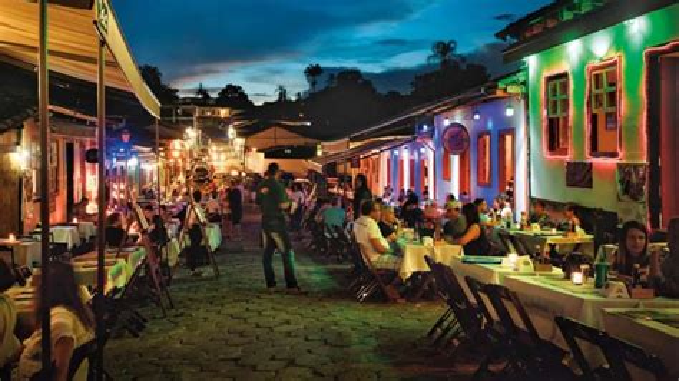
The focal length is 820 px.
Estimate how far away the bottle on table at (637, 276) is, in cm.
718.4
